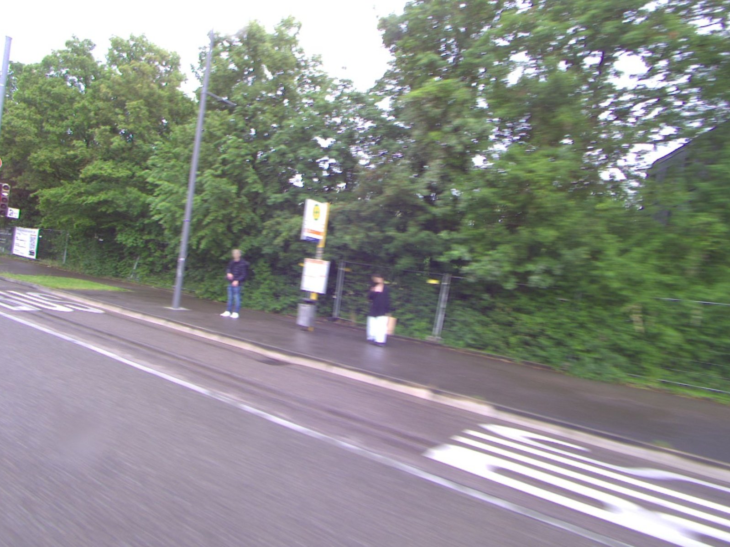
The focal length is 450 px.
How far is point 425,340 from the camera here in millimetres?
12828

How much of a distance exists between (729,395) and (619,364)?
1.97 meters

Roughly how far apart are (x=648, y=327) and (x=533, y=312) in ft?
8.15

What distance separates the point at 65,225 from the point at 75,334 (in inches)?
591

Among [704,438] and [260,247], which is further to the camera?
[260,247]

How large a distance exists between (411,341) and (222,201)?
26.2 ft

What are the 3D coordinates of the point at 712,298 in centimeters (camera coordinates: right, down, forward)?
(689, 48, 926)

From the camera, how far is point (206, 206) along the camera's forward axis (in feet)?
51.7

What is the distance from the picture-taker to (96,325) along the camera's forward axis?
9545 millimetres

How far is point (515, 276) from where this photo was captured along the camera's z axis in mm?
14090

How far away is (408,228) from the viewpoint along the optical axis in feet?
45.3

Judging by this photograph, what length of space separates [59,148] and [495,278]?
74.5 ft

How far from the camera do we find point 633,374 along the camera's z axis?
10.5 meters

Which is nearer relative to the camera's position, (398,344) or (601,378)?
(601,378)

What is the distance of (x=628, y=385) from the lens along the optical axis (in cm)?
1019

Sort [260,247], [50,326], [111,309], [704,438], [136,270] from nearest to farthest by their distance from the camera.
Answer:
1. [704,438]
2. [50,326]
3. [111,309]
4. [260,247]
5. [136,270]

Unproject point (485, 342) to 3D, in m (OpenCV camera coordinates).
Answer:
(3.18, 1.76, 12.09)

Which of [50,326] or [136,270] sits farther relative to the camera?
[136,270]

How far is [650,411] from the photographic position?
7589 mm

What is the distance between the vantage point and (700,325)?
32.7 feet

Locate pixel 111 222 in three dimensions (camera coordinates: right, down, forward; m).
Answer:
(-12.31, -2.37, 21.36)

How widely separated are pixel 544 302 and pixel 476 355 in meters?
2.15

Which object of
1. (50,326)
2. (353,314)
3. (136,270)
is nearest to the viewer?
(50,326)
